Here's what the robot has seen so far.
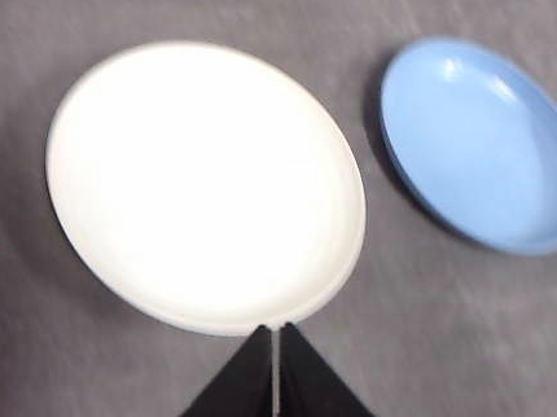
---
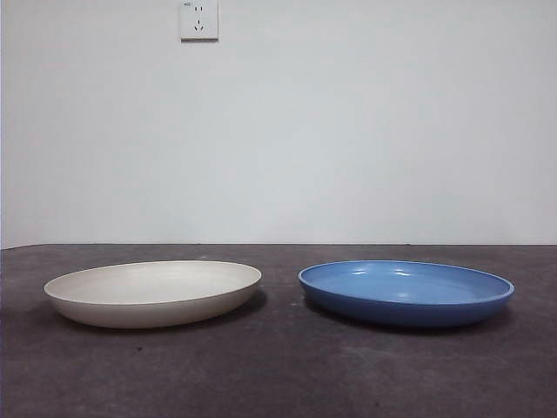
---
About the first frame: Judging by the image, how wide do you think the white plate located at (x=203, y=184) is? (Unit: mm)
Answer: 204 mm
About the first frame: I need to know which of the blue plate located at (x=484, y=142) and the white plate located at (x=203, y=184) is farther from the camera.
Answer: The blue plate
